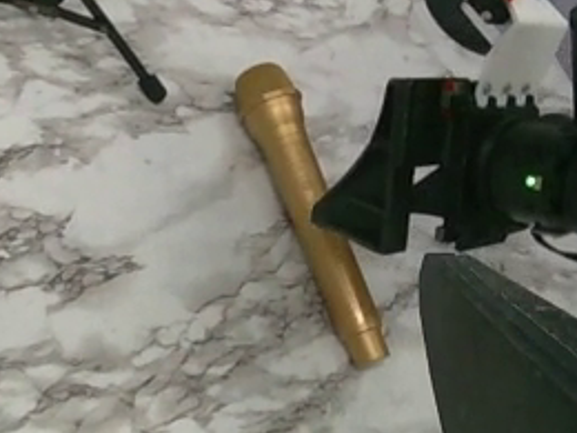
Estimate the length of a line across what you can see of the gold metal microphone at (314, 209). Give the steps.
Physical size ≈ 23.1 cm
Endpoints: (253, 66), (379, 360)
Apparent size = √((379 − 253)² + (360 − 66)²) = 320 px
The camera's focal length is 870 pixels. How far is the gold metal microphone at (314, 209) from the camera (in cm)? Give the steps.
Depth = focal length × physical size ÷ apparent size = 870 × 23.1 ÷ 320 = 62.8 cm
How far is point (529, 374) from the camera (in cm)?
10.1
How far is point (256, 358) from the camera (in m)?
0.576
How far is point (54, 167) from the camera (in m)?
0.580
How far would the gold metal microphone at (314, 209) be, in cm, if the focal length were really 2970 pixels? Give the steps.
Depth = focal length × physical size ÷ apparent size = 2970 × 23.1 ÷ 320 = 214.4 cm
